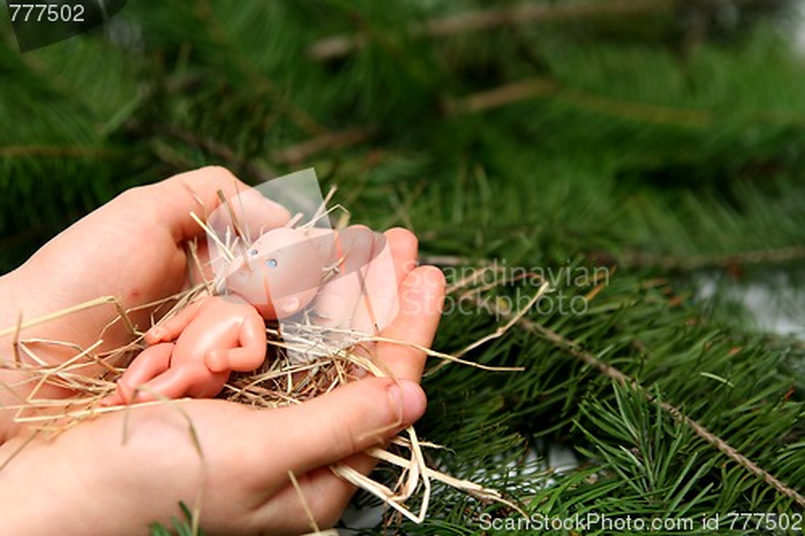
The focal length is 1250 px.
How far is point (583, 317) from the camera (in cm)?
46.8
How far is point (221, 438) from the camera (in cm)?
38.2
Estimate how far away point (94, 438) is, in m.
0.391
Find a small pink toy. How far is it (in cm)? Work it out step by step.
Position in the image: (226, 322)
Edges: (103, 404), (330, 232)
Size in pixels = sqrt((330 - 103)^2 + (404 - 232)^2) = 285 px
Physical size ≈ 9.5 cm
Depth = focal length * physical size / size in pixels = 1250 * 9.5 / 285 = 41.7 cm
